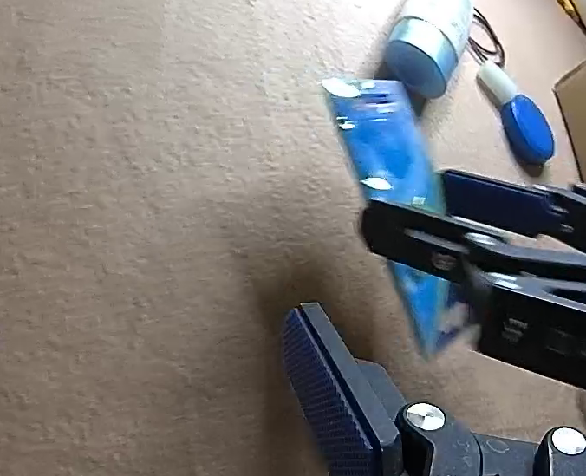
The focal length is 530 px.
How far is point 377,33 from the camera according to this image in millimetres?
306

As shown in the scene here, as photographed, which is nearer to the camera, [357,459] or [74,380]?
[357,459]

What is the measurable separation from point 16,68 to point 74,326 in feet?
0.343

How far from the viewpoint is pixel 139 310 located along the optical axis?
0.181 m

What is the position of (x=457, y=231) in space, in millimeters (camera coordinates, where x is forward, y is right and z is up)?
(162, 52, 1)

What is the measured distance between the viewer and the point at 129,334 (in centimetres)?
17.6

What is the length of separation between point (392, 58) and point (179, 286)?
0.179 meters

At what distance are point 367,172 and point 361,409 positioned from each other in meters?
0.122

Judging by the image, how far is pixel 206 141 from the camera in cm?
21.7

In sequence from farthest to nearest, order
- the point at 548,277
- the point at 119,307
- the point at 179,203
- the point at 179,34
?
the point at 179,34
the point at 179,203
the point at 119,307
the point at 548,277

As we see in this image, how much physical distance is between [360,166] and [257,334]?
0.237ft

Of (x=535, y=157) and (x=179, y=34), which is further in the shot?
(x=535, y=157)

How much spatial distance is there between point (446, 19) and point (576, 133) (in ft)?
0.574

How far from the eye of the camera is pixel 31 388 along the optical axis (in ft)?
0.503

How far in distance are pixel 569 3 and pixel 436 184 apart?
479mm

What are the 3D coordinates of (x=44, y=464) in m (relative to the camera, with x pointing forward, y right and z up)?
(0.148, -0.073, -0.075)

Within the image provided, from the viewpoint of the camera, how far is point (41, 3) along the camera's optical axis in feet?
0.645

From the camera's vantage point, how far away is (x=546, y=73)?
1.393 ft

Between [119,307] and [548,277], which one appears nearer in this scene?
[548,277]

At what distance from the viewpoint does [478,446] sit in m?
0.080

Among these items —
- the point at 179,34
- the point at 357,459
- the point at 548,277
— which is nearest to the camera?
the point at 357,459

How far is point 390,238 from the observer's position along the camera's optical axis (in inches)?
6.96

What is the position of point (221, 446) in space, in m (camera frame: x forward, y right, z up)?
(0.181, -0.022, -0.075)
